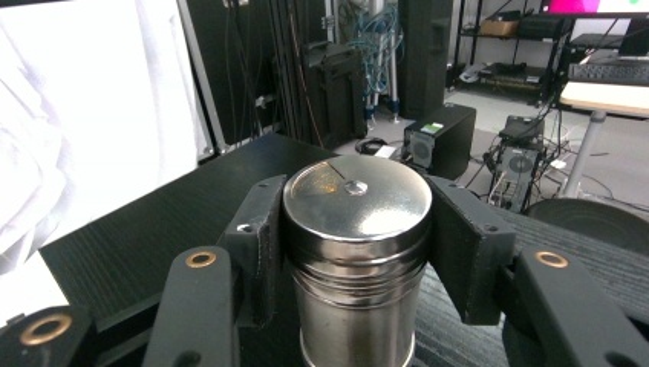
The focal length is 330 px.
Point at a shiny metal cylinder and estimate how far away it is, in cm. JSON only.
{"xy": [357, 198], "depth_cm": 8.1}
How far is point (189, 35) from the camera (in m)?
1.596
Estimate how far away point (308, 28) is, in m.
2.116
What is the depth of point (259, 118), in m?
2.069
